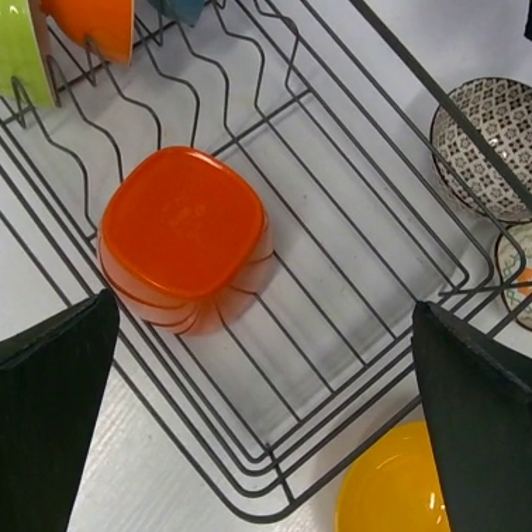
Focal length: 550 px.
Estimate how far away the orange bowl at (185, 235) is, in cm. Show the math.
Actual size ≈ 9.8 cm
Edge pixels: (125, 303), (245, 183)
Size in pixels = √((245 − 125)² + (303 − 183)²) = 170 px
Depth = focal length × actual size / size in pixels = 550 × 9.8 / 170 = 31.7 cm
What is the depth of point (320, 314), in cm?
41.6
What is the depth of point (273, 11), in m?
0.474
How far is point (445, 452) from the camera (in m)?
0.120
